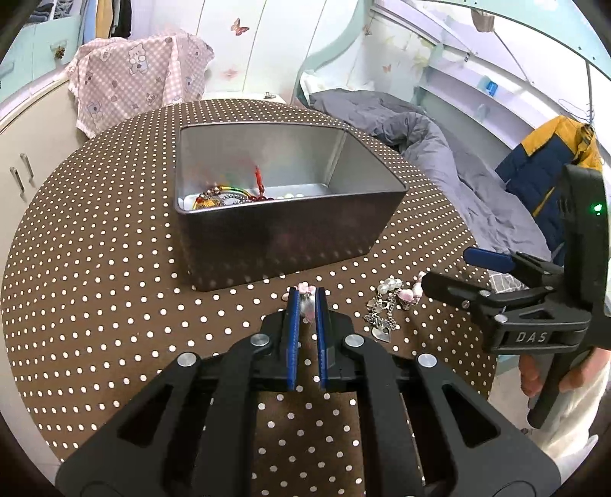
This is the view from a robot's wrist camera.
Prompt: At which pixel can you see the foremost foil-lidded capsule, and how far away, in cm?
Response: No foremost foil-lidded capsule in view, so I can't say.

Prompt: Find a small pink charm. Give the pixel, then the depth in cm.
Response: (306, 302), 13.5 cm

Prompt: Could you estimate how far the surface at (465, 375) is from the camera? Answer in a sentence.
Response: The camera is 13.2 cm from the surface at (465, 375).

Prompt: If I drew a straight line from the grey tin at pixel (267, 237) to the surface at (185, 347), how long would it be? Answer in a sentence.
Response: They're about 7.9 cm apart.

